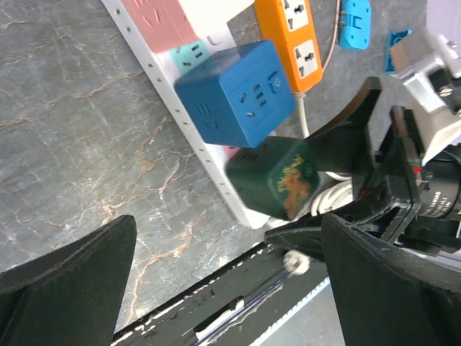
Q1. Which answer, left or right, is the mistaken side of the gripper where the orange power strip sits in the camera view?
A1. Left.

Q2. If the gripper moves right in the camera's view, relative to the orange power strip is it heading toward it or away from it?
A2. Toward it.

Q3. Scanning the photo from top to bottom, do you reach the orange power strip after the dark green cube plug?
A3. No.

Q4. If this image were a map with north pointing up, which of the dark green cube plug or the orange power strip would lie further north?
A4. The orange power strip.

